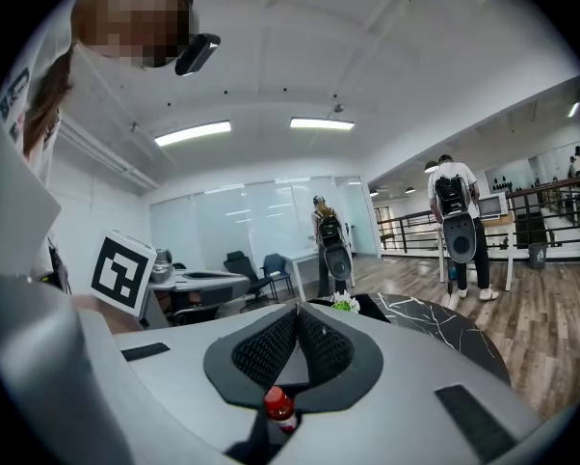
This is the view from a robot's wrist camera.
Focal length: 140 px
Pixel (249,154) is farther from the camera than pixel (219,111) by 99 cm.
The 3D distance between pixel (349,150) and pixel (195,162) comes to 391 cm.
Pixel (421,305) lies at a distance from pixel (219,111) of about 343 cm.
